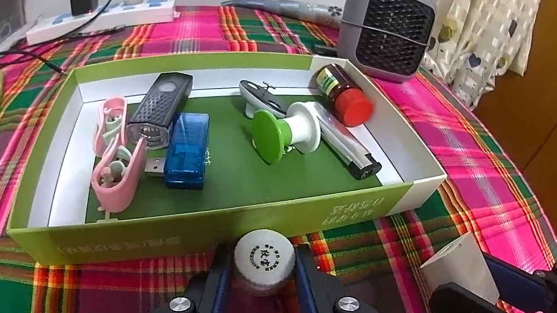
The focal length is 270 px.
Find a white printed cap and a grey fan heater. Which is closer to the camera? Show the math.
White printed cap: at (265, 258), depth ≈ 11.1 cm
Grey fan heater: at (390, 23), depth ≈ 23.8 cm
Depths: 11.1 < 23.8
Closer to the camera: white printed cap
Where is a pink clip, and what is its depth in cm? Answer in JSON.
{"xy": [114, 164], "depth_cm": 13.4}
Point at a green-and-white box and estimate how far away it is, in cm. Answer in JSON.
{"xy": [218, 222], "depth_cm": 10.8}
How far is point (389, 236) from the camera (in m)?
0.150
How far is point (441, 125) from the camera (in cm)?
25.8
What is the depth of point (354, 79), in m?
0.220
